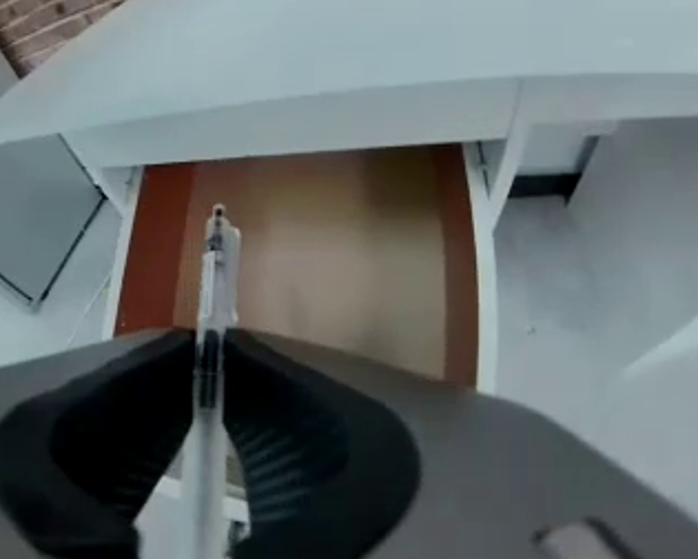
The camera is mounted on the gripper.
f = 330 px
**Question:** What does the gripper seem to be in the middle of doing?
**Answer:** It seems to be moving a pen into or out of an open drawer.

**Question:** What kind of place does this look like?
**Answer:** It looks like an indoor space with a white desk, a pale floor and a bit of brick wall in the corner.

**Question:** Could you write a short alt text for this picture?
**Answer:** A black gripper holds a clear pen upright in front of an open, empty-looking drawer beneath a white tabletop.

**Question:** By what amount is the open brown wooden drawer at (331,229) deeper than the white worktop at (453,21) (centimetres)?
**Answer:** Approx. 20.7 centimetres

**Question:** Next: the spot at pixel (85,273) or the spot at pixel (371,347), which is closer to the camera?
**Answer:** The spot at pixel (371,347)

